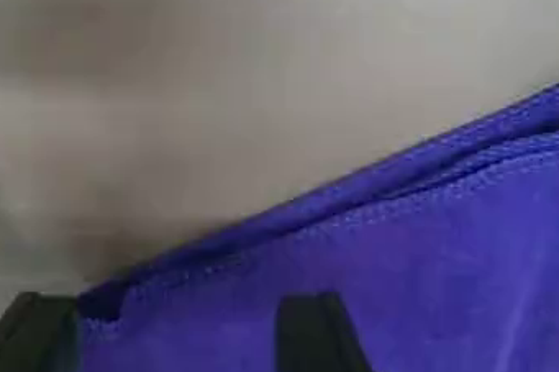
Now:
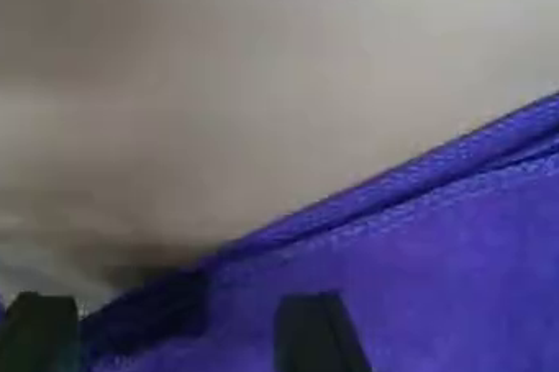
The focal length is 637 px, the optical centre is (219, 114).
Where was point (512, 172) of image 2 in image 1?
[408, 201]
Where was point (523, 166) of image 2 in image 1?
[418, 195]
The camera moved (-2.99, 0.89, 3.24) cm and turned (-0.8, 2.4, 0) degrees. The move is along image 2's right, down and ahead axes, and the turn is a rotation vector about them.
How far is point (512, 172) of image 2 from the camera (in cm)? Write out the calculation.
Same point in image 1: (408, 201)
Lens distortion: small
Corrected for the turn = (408, 201) rotated by (0.8, -2.4, 0) degrees = (379, 191)
Disparity in x = 379 - 512 = -133 px
Pixels from centre = 379 - 219 = 160 px
Depth = (focal length × move right - pixels from centre × move ahead) / disparity = (637 × (-2.99) - 160 × 3.24) / (-133) = (-1904.63 - 518.4) / (-133) = -2423.03 / (-133) = 18.2 cm
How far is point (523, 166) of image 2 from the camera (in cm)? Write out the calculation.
Same point in image 1: (418, 195)
Lens distortion: small
Corrected for the turn = (418, 195) rotated by (0.8, -2.4, 0) degrees = (389, 185)
Disparity in x = 389 - 523 = -134 px
Pixels from centre = 389 - 219 = 170 px
Depth = (focal length × move right - pixels from centre × move ahead) / disparity = (637 × (-2.99) - 170 × 3.24) / (-134) = (-1904.63 - 550.8) / (-134) = -2455.43 / (-134) = 18.3 cm
